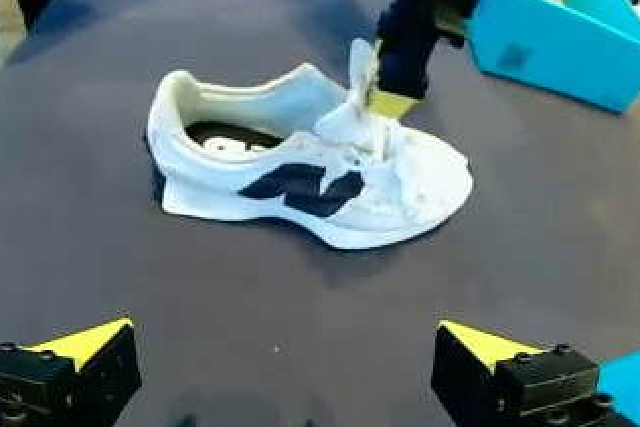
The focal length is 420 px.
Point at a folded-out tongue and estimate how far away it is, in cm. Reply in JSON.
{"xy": [348, 125], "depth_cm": 30.2}
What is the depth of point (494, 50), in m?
0.49
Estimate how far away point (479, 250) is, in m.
0.38
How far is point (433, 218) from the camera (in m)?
0.35
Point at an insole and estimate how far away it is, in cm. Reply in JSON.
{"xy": [230, 141], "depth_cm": 36.3}
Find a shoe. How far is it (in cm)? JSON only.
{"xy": [291, 147], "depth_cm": 29.6}
